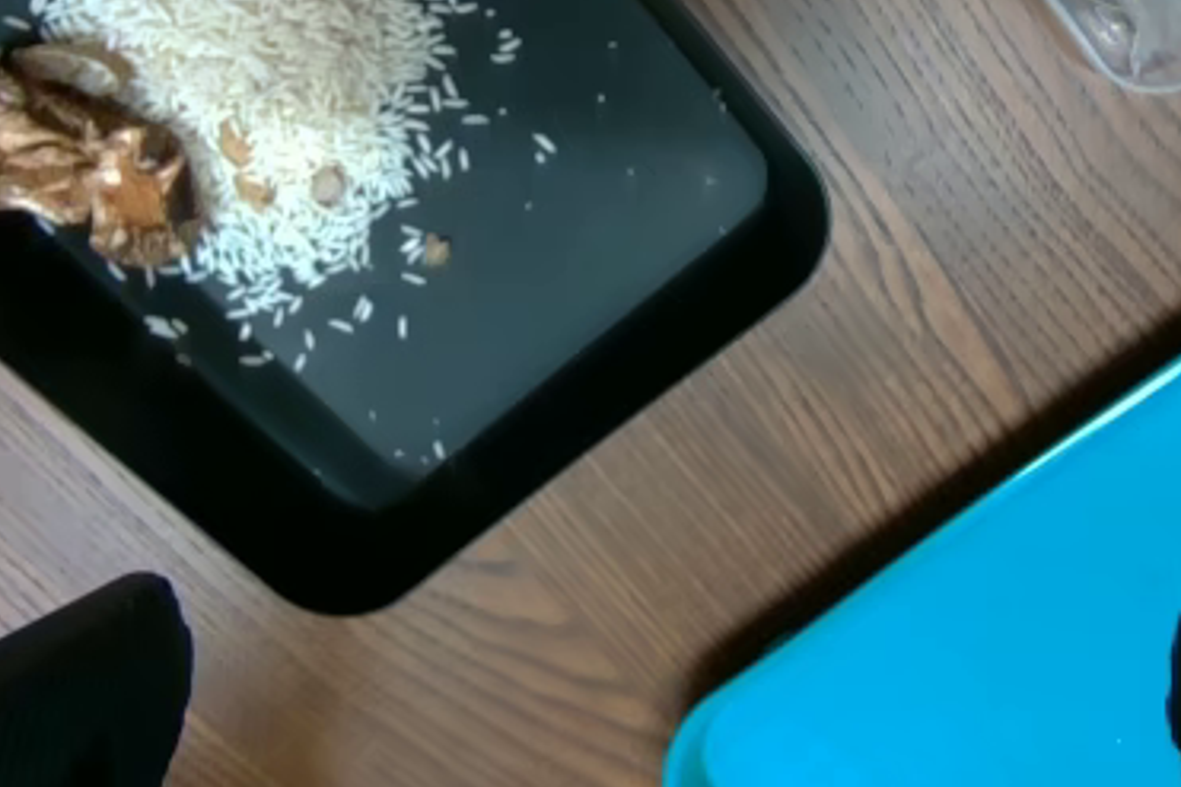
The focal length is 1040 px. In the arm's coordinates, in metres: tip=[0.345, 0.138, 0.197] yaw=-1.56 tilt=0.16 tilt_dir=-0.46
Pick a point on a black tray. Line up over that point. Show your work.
Black tray: pixel (635, 246)
Going straight down, the gripper lands at: (632, 164)
Gap right in the image ~ 0.001 m
Gap up in the image ~ -0.024 m
Image right, in the arm's axes = (cos(yaw), sin(yaw)) = (cos(-1.56), sin(-1.56)) = (0.011, -1.000)
Image up, in the arm's axes = (-sin(yaw), cos(yaw)) = (1.000, 0.011)
Move = gap right * image right + gap up * image up = 0.001 * (0.011, -1.000) + (-0.024) * (1.000, 0.011) = (-0.024, -0.001) m
Goal = tip + move = (0.345, 0.138) + (-0.024, -0.001) = (0.321, 0.137) m
Distance to move = sqrt((-0.024)**2 + (-0.001)**2) = 0.024 m
Lined up before the move (within 0.02 m)? 0.024 >= 0.02, so no
